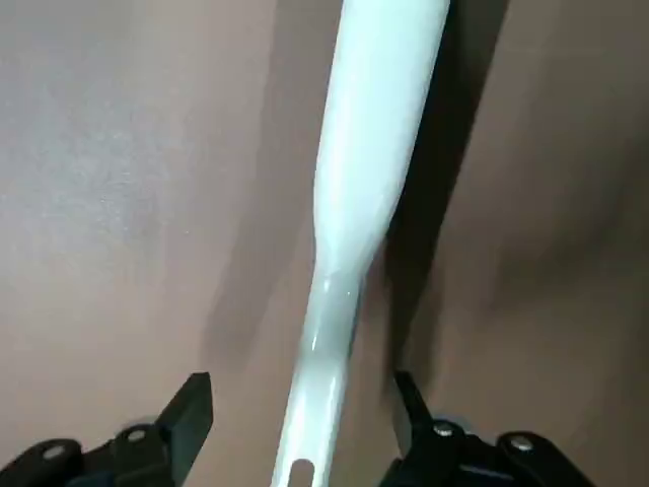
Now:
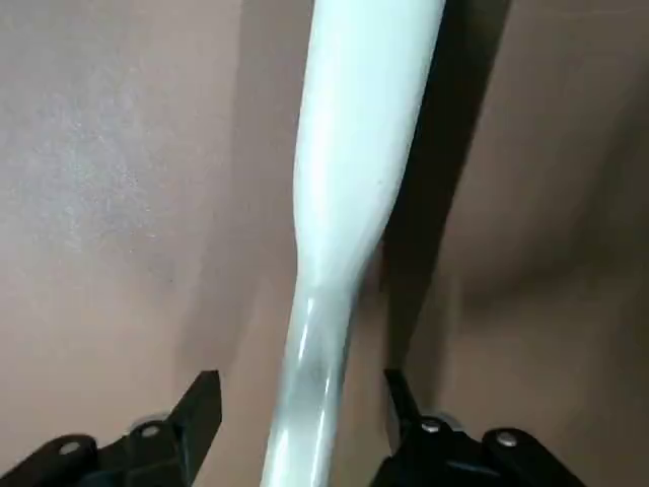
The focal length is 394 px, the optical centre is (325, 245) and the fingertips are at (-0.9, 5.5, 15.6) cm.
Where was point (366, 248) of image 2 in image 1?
[376, 236]
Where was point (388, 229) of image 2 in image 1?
[394, 222]
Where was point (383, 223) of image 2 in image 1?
[390, 216]
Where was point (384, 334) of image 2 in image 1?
[386, 330]
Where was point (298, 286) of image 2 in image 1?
[316, 274]
